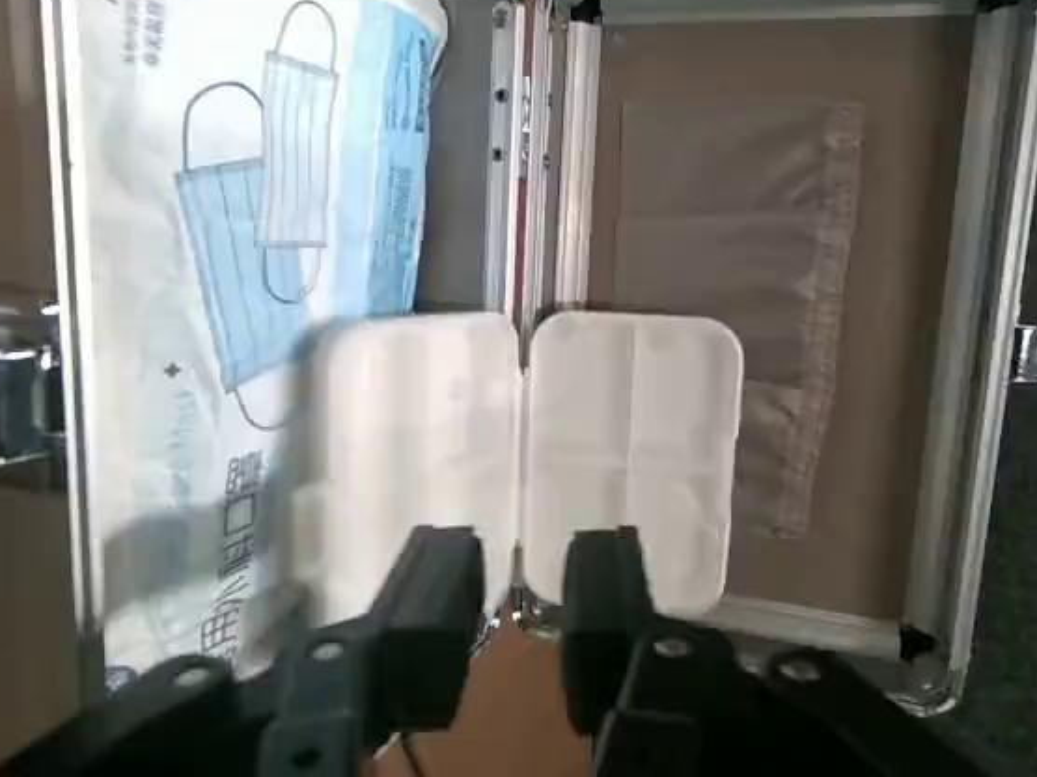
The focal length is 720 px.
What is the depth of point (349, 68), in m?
0.197
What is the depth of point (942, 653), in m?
0.243
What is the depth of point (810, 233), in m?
0.256
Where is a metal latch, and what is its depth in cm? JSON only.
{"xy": [1034, 340], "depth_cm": 22.1}
